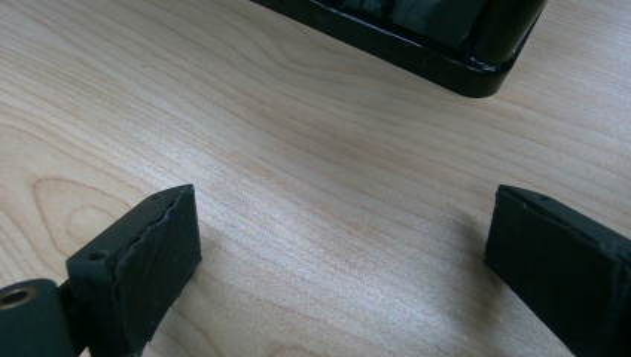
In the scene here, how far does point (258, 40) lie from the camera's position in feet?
0.470

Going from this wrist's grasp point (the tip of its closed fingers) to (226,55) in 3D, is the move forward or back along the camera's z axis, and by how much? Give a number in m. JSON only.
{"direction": "forward", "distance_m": 0.027}

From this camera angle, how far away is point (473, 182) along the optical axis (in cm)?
11.0

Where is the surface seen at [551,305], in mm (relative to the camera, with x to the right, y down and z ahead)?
(50, 27, 68)

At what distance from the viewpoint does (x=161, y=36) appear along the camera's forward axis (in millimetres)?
146

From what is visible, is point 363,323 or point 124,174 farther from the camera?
point 124,174

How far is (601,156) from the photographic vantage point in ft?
0.375

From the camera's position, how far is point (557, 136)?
119 mm

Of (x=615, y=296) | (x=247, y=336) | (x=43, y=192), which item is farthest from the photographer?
(x=43, y=192)

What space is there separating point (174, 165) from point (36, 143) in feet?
0.183

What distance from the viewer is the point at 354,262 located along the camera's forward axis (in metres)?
0.098

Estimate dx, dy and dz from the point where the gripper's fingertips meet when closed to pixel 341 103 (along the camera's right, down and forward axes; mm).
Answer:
(2, -36, 14)

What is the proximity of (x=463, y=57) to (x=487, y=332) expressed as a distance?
94mm

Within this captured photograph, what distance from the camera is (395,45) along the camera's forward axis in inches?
5.08

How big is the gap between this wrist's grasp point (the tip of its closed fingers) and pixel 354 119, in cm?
3.1

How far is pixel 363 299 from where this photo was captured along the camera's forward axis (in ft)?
0.306

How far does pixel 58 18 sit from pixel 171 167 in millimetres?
107

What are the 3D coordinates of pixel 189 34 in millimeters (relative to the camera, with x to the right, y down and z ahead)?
(-57, -65, 146)

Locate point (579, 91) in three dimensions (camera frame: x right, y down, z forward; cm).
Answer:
(10.6, -3.5, 12.9)

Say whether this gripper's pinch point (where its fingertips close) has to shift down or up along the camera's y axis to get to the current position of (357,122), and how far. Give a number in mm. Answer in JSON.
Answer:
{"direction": "up", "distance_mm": 27}

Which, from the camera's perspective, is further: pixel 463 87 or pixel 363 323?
pixel 463 87

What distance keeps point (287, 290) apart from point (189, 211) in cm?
3.7

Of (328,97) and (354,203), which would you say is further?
(328,97)

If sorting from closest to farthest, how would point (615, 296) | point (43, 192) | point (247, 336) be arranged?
point (615, 296) < point (247, 336) < point (43, 192)

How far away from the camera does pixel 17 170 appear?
0.116 meters

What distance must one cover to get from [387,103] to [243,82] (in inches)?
2.32
